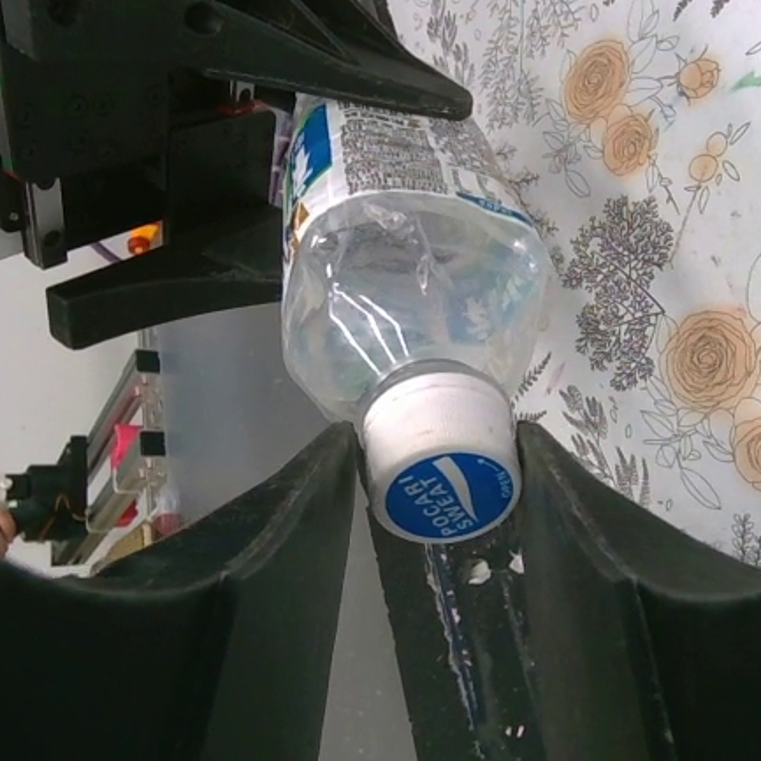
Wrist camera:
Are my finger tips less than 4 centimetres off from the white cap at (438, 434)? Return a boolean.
true
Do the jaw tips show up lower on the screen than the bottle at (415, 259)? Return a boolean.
true
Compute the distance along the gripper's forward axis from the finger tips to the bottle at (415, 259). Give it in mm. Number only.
33
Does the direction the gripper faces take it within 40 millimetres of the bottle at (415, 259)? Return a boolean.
true
